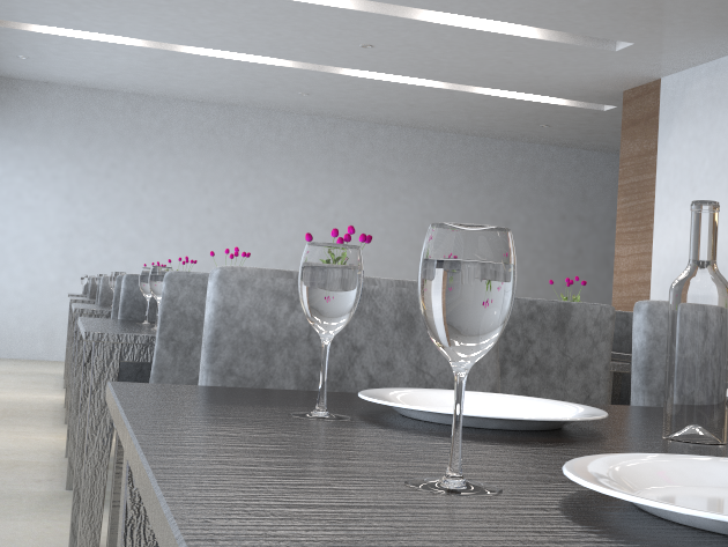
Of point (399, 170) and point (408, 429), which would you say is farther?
point (399, 170)

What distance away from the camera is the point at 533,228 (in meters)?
10.6

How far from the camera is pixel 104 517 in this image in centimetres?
325

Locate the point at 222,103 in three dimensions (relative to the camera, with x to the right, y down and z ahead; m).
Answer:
(-1.34, -1.61, 9.64)

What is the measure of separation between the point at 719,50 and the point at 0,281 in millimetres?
6298

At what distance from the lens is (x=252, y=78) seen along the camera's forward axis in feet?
27.5

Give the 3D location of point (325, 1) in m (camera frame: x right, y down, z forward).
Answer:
(-0.24, -1.65, 6.13)

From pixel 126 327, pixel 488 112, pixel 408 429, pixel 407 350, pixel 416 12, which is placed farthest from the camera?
pixel 488 112

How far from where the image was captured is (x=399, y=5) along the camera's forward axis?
601 centimetres

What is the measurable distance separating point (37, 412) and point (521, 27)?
12.3 ft

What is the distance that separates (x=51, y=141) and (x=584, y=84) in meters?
4.78

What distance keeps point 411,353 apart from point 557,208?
9.66 metres

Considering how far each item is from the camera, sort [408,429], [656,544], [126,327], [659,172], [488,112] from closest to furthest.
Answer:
[656,544], [408,429], [126,327], [659,172], [488,112]

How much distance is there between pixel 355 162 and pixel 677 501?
31.5 feet

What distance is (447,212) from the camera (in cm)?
1033

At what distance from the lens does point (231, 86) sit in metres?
8.79

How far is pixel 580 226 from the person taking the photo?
1076cm

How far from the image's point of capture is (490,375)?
1.29 m

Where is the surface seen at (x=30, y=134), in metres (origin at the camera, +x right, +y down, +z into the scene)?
(-3.01, -1.25, 9.20)

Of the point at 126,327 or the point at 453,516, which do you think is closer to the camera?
the point at 453,516

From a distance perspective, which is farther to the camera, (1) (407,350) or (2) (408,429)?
(1) (407,350)

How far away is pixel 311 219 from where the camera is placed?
391 inches

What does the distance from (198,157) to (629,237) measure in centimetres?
416
